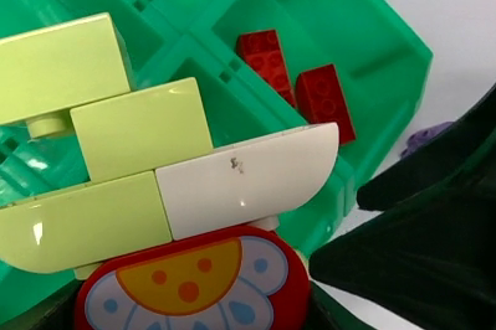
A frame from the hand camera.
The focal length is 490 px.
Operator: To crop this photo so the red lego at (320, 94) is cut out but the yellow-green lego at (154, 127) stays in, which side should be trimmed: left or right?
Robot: right
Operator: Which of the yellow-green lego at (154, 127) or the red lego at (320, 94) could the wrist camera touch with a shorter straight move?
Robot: the yellow-green lego
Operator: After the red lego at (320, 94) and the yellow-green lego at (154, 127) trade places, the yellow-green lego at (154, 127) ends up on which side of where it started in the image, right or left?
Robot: right
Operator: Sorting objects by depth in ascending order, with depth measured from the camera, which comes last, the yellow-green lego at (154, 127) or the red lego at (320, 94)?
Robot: the red lego
